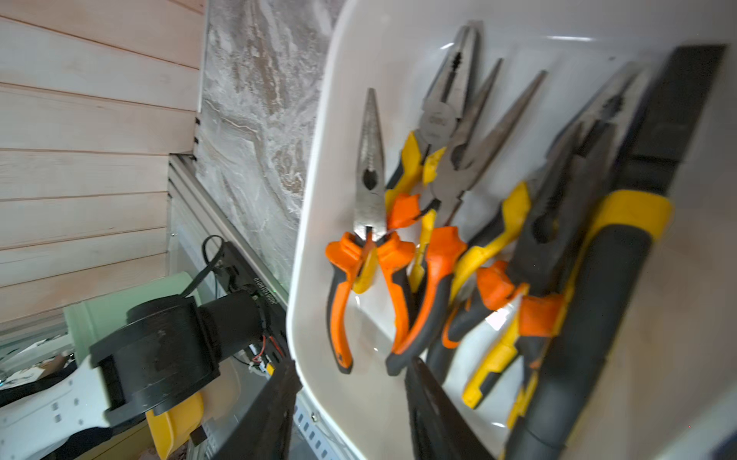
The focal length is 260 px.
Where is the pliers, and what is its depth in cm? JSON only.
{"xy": [443, 102], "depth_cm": 14.0}
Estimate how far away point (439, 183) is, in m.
0.14
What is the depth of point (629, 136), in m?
0.09
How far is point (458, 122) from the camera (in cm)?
13.8
